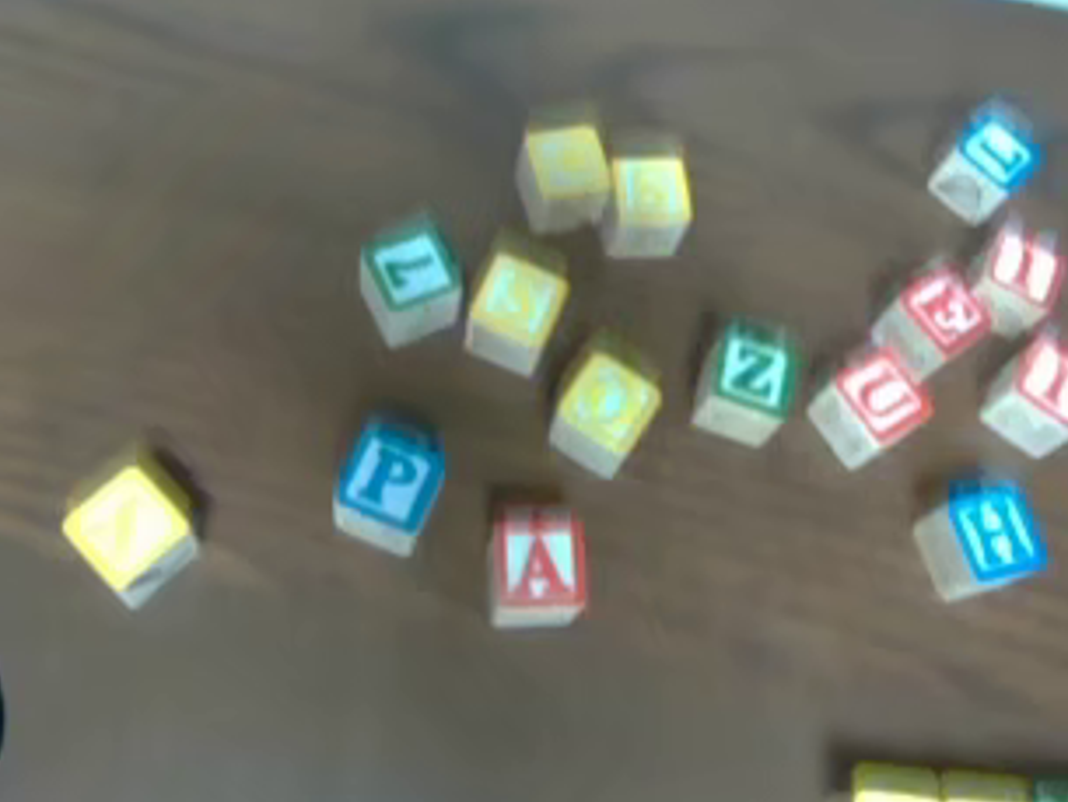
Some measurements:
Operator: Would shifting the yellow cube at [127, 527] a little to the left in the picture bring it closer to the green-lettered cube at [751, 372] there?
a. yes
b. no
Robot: b.
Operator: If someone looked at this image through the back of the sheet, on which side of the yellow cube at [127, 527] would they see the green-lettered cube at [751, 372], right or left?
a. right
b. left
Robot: b.
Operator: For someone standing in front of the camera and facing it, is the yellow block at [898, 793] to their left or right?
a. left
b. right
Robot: a.
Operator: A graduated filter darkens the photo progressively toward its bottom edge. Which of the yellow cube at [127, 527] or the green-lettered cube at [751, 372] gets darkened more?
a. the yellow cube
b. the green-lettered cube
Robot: a.
